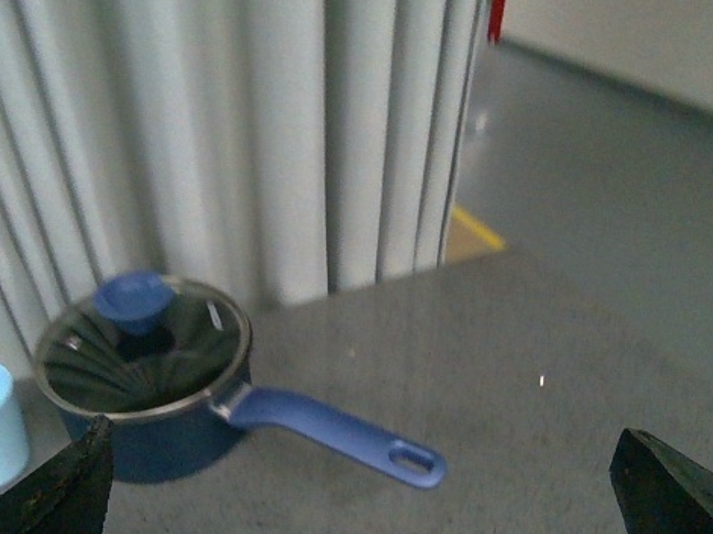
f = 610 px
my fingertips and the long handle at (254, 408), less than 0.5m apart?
Yes
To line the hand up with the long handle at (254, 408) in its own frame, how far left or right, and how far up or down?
Left: 0.049m and down: 0.211m
